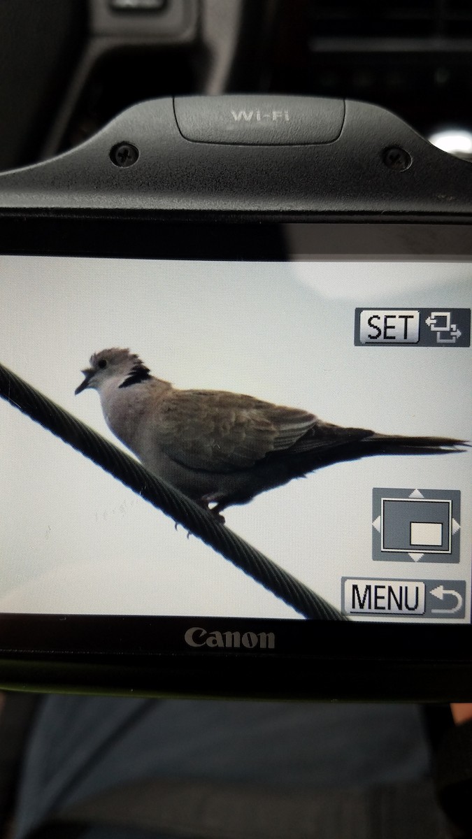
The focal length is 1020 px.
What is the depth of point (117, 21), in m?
0.148
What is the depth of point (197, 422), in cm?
12.8
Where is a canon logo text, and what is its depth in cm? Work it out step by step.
Position in the image: (229, 639)
Edge pixels: (184, 636), (275, 641)
Size in pixels = √((275 − 184)² + (641 − 636)²) = 91 px
Actual size ≈ 1.2 cm
Depth = focal length × actual size ÷ size in pixels = 1020 × 1.2 ÷ 91 = 13.5 cm
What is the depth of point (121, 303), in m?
0.127
